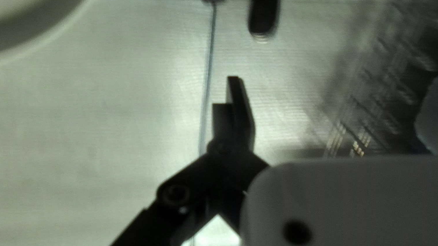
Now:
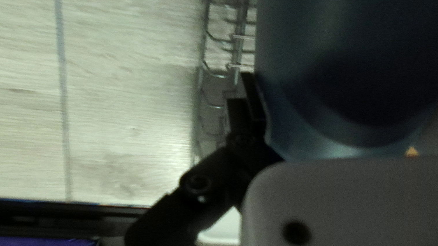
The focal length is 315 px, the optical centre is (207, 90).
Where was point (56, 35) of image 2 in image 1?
hidden
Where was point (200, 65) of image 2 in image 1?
hidden
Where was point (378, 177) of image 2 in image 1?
on the gripper
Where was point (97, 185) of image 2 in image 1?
out of view
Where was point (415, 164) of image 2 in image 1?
on the gripper
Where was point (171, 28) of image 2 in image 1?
hidden
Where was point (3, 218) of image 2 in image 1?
out of view
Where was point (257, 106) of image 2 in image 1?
on the gripper
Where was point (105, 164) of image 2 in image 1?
out of view
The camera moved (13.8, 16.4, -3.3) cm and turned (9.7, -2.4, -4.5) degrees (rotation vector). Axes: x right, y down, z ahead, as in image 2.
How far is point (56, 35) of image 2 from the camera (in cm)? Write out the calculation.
Same point in image 1: hidden, so can't triangulate
Estimated depth ≈ 26.9 cm
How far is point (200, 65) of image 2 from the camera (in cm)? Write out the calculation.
Same point in image 1: hidden, so can't triangulate
Estimated depth ≈ 28.6 cm
